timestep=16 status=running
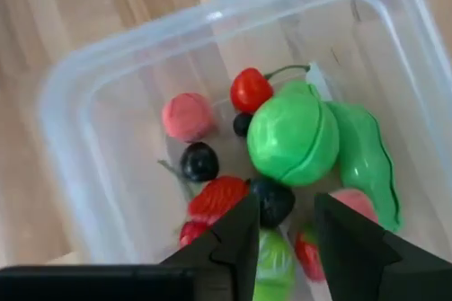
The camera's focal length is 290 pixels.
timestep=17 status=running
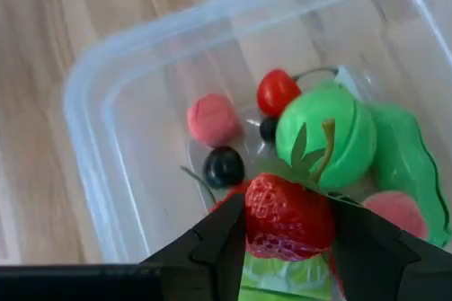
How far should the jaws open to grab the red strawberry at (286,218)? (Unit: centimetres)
2.7 centimeters.
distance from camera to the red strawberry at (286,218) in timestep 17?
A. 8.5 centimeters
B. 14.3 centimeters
A.
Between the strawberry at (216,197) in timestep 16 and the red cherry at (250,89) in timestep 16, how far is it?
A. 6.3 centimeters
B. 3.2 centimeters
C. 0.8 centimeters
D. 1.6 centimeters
A.
